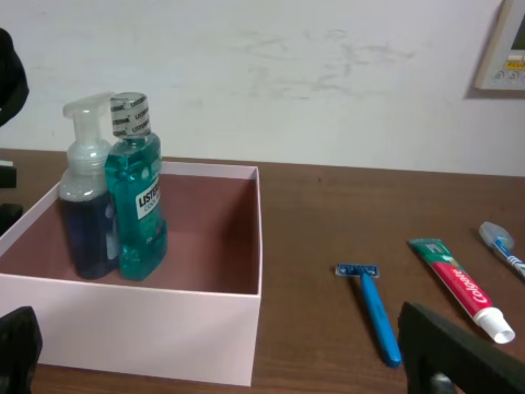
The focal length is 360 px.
how much to nudge the hand left or right for the mouthwash bottle @ (133, 162)
No need to be exact.
left: 66 millimetres

Distance of the mouthwash bottle @ (133, 162) from the lens? No need to be exact.
301 millimetres

